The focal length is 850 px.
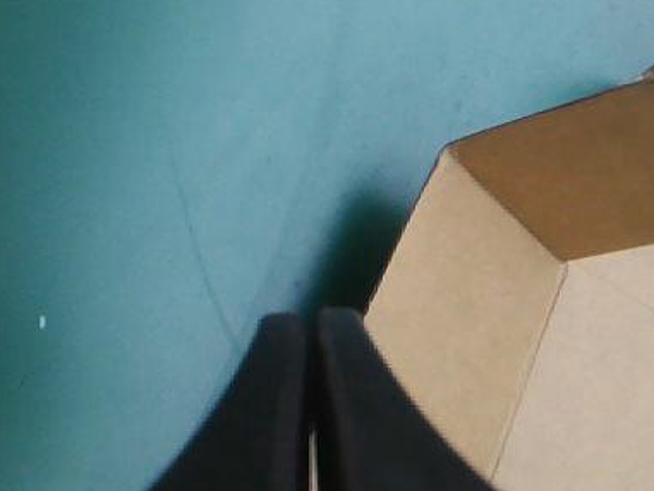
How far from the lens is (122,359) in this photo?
318 millimetres

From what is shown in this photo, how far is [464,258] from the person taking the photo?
350 mm

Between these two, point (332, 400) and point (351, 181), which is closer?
point (332, 400)

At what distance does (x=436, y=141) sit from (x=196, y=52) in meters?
0.115

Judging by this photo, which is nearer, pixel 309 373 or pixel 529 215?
pixel 309 373

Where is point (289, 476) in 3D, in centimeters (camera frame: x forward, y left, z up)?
(8.0, 0.3, -2.1)

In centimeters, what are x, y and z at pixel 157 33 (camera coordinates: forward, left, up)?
(33.6, 6.9, 8.6)

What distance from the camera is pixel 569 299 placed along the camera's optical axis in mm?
395

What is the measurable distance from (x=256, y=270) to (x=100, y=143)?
3.11 inches

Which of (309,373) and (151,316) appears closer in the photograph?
(309,373)

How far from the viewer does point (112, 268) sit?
1.048ft

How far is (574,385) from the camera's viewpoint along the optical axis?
39.0 cm

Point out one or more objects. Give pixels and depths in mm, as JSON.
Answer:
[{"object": "box", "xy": [584, 169], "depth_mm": 323}]

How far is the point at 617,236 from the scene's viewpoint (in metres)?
0.356

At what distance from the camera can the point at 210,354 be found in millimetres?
330

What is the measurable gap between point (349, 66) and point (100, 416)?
17.5cm

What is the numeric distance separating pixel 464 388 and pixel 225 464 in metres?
0.283

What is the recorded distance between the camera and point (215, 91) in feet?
1.123
